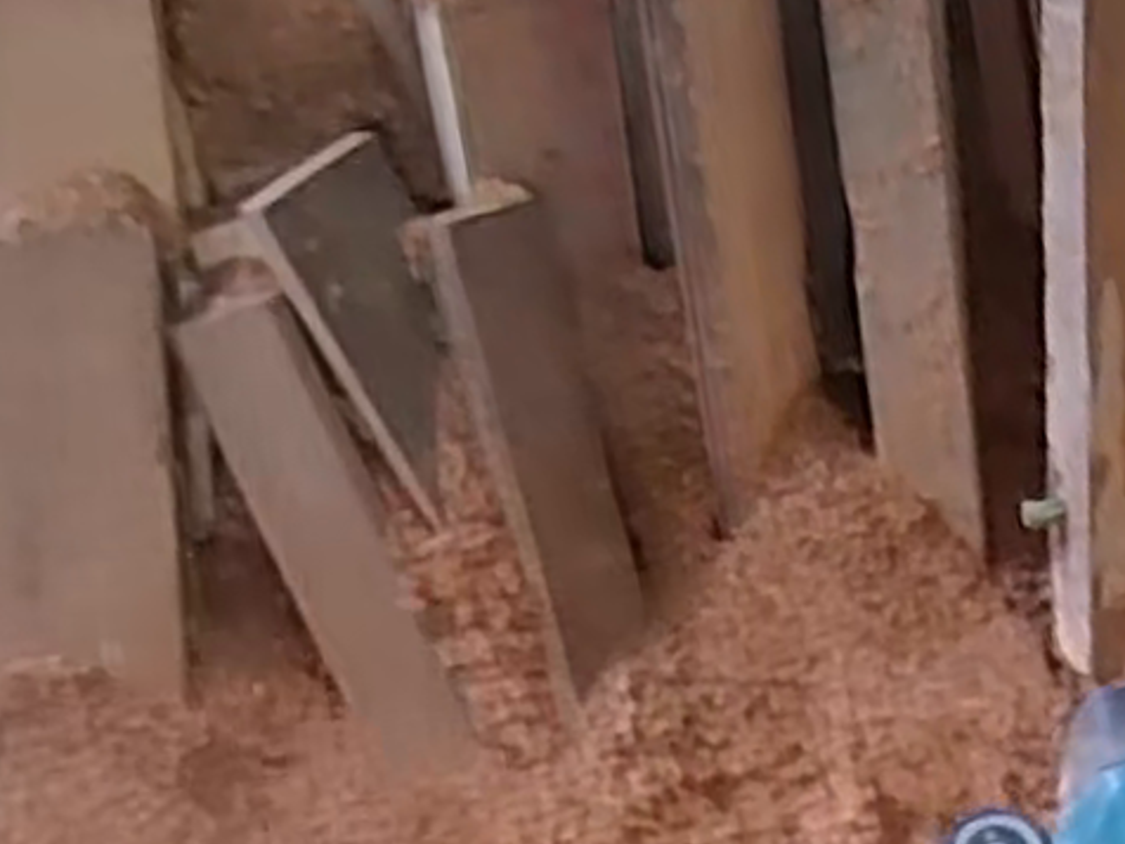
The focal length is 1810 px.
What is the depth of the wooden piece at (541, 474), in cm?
130.3
